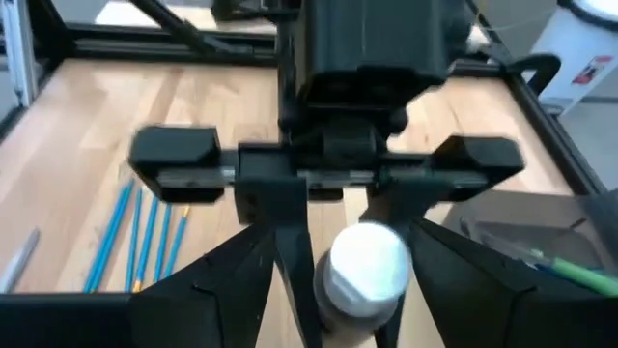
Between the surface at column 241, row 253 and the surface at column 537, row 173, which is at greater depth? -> The surface at column 537, row 173.
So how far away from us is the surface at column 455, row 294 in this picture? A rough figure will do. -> 0.08 m.
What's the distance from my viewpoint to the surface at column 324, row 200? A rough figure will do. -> 0.18 m.
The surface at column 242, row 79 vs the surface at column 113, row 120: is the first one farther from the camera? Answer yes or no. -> Yes.
